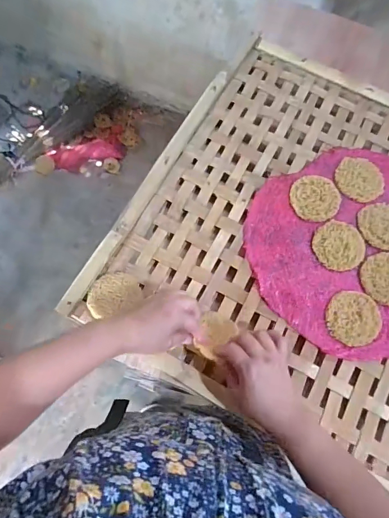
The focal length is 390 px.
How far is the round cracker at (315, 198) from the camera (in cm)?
62.3
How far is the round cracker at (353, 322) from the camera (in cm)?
56.9
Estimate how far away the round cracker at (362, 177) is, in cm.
63.9
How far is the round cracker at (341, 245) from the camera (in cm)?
60.1
